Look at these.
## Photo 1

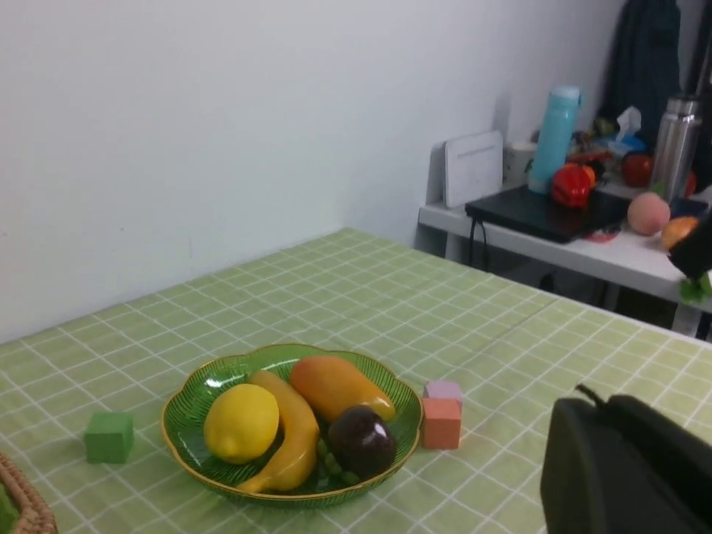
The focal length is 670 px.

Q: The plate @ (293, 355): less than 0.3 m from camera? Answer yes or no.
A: no
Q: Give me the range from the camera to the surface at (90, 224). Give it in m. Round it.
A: 0.85
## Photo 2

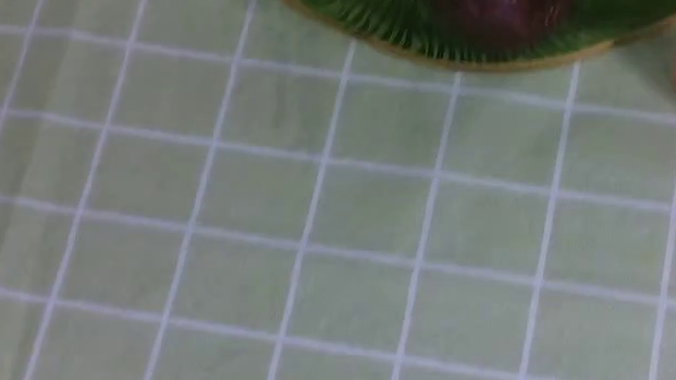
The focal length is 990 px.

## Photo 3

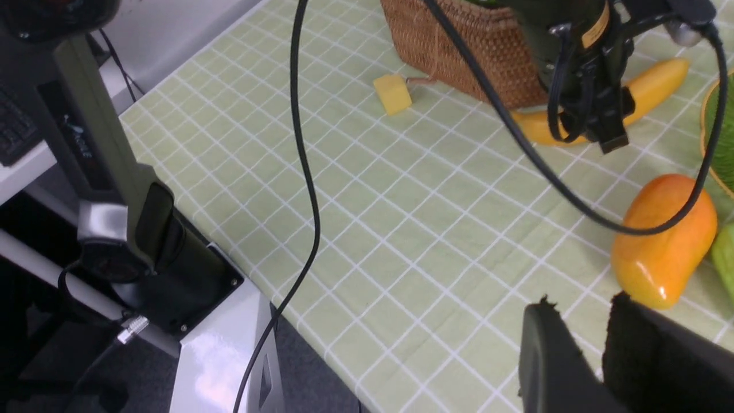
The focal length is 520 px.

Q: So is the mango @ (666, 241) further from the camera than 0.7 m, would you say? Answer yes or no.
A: no
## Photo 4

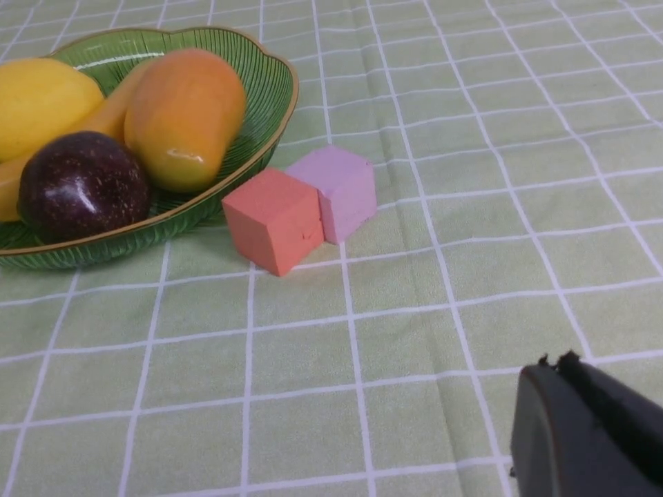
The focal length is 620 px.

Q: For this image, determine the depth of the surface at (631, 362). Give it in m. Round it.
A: 0.25
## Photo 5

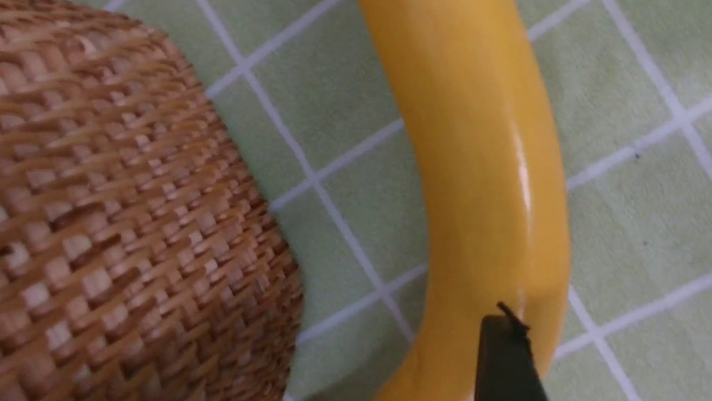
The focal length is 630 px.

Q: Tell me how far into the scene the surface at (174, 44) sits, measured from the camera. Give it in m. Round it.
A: 0.19
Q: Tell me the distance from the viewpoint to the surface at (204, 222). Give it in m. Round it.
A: 0.16
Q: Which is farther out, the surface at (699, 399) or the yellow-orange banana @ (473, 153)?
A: surface at (699, 399)
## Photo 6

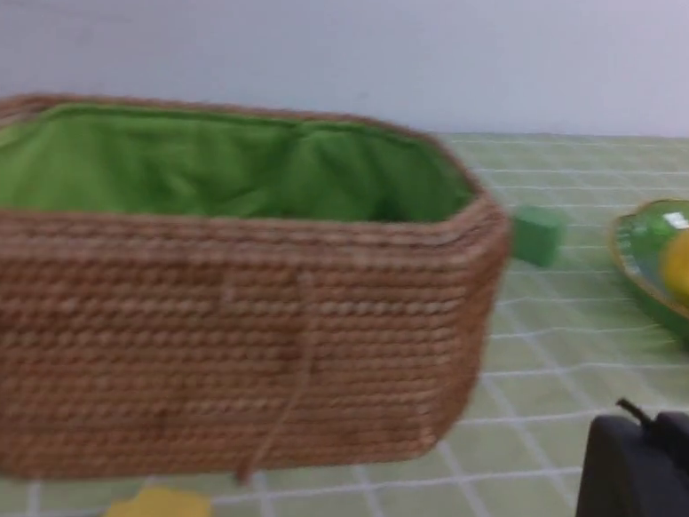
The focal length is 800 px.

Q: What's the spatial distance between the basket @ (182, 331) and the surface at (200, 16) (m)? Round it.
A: 0.51
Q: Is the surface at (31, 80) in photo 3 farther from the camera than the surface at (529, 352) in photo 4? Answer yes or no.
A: yes
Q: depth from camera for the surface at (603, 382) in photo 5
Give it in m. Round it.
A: 0.17
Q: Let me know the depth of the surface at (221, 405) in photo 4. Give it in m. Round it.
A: 0.26
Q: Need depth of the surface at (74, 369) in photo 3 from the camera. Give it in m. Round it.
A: 1.69
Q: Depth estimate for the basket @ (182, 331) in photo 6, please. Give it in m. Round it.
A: 0.30
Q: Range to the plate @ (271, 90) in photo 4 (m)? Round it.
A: 0.42
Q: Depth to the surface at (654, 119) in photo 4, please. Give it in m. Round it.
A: 0.37
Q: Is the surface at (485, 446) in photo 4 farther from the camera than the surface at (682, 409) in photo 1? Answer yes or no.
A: no
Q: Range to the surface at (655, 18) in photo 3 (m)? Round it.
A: 0.35
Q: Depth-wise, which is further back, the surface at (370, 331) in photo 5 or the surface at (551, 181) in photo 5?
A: surface at (370, 331) in photo 5
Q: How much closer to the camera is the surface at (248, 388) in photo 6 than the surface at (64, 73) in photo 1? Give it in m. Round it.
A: 0.44
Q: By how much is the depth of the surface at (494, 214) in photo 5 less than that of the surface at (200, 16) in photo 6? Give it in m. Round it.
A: 0.61
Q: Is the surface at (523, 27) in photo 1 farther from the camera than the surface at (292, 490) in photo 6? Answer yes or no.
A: yes
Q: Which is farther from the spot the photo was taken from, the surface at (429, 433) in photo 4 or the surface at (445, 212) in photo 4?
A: surface at (445, 212) in photo 4
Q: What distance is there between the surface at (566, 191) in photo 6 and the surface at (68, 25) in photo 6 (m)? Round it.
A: 0.47
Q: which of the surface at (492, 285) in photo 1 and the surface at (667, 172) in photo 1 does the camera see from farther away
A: surface at (667, 172) in photo 1
